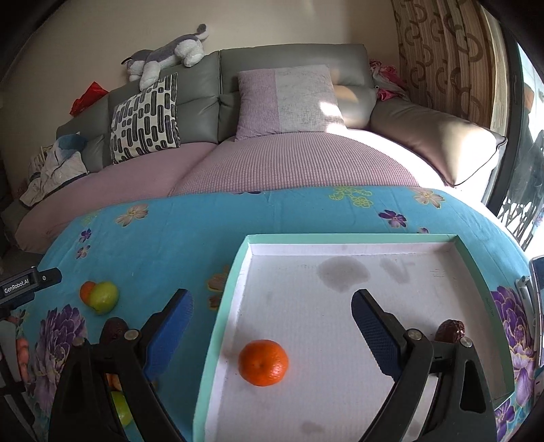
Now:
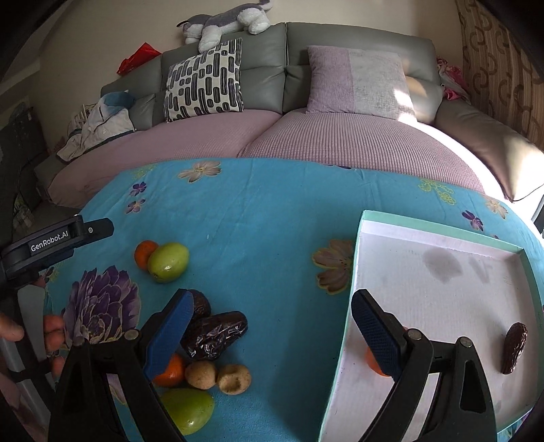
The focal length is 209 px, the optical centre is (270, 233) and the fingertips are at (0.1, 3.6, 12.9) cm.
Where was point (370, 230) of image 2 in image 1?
[258, 251]
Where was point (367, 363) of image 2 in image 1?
[246, 373]
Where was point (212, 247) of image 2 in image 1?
[135, 282]
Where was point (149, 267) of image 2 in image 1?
[89, 303]
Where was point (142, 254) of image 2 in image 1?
[85, 293]
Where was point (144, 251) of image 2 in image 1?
[86, 290]
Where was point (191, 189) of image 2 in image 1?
[123, 232]
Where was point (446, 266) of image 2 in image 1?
[347, 273]
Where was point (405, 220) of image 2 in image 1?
[294, 237]
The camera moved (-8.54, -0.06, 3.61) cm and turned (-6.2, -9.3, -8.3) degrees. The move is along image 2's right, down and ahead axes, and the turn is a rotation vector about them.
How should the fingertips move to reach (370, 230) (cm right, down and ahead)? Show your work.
In image 1: (258, 251)
Lens distortion: too large to triangulate
Depth ≈ 21.7 cm
Right of the camera ≈ 11.2 cm
Down from the camera ≈ -0.4 cm
Offset = (right, down, depth) - fingertips = (11.2, -0.4, 21.7) - (0.1, 3.6, 12.9) = (11.1, -4.0, 8.8) cm
If I closed now, would that point be between the fingertips? no
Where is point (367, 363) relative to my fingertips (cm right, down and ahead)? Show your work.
In image 1: (246, 373)
Lens distortion: too large to triangulate
Depth ≈ 12.7 cm
Right of the camera ≈ 7.6 cm
Down from the camera ≈ 10.1 cm
Offset = (right, down, depth) - fingertips = (7.6, 10.1, 12.7) - (0.1, 3.6, 12.9) = (7.5, 6.5, -0.2) cm
If I closed now, would that point be between the fingertips? no
